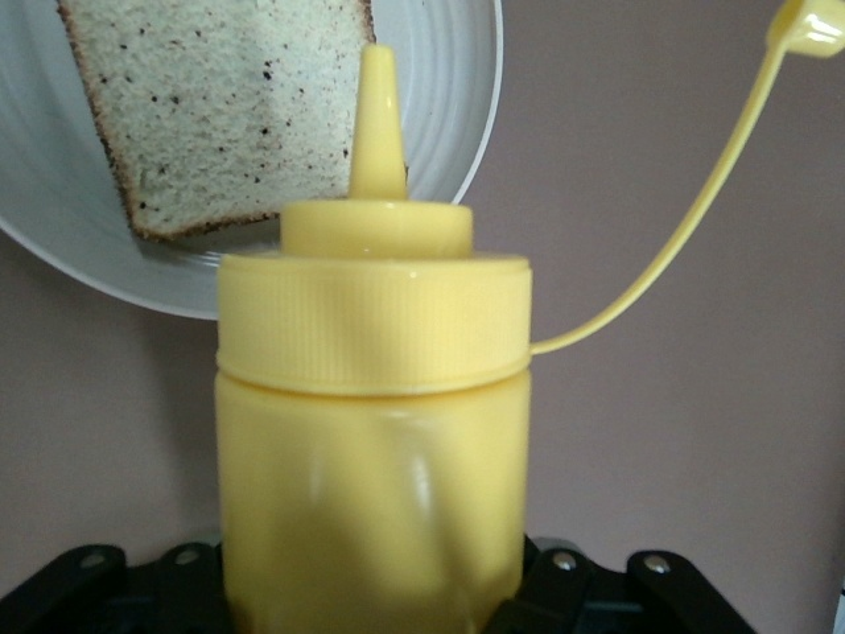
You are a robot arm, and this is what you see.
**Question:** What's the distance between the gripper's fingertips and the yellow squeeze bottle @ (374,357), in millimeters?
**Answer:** approx 110 millimeters

